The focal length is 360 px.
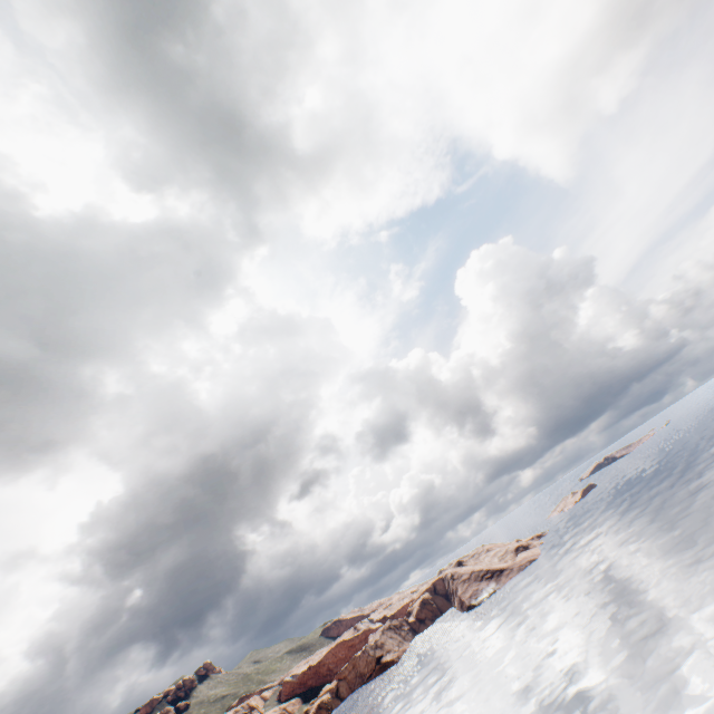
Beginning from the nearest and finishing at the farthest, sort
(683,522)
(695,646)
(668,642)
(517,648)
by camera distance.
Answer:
(695,646) < (668,642) < (517,648) < (683,522)

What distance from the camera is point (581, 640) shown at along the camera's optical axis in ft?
161

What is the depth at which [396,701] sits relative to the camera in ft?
245

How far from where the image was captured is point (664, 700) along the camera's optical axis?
101 ft

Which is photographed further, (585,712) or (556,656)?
(556,656)

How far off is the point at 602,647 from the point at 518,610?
39.3 m

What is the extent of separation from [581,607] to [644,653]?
23506 millimetres

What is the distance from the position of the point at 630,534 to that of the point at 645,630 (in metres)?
43.0

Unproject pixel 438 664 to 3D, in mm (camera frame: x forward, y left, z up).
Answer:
(79188, -18188, -68175)

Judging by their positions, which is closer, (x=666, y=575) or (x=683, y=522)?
(x=666, y=575)

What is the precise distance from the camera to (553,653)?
50781mm

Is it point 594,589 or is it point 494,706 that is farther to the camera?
point 594,589

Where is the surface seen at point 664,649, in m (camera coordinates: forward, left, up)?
(36.75, -31.64, -30.15)

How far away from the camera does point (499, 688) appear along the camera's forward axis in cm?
5144

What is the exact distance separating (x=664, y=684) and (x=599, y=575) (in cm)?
4008

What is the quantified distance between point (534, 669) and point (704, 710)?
27835mm

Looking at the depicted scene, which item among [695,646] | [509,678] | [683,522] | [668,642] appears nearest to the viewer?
[695,646]

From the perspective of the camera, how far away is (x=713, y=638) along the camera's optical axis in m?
33.8

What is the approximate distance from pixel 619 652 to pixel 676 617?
24.5 feet

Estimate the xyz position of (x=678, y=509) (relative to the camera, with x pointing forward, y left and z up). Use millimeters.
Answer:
(72000, -64912, -30712)

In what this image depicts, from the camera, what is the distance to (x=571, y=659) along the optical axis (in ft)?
151

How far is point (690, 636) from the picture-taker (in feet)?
119

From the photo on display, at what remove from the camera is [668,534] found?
207 ft
